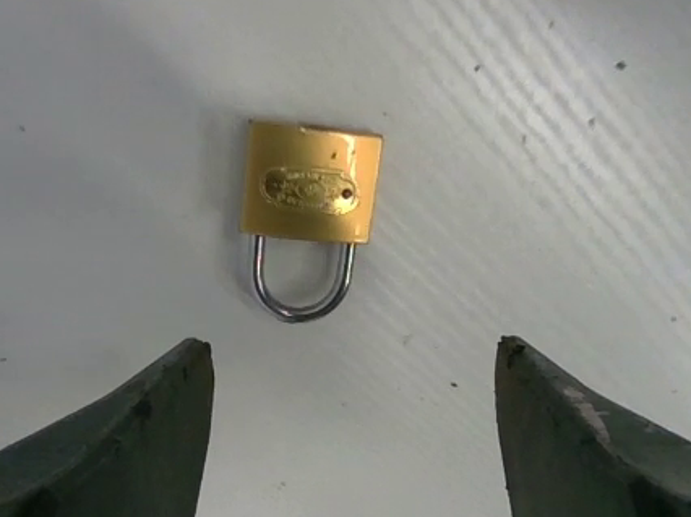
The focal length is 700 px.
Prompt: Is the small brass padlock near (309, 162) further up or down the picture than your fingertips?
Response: up

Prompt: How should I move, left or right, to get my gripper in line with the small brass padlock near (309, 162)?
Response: left

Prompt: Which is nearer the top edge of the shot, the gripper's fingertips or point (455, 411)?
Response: the gripper's fingertips

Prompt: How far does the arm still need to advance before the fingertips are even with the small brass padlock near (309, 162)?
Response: 6.2 centimeters

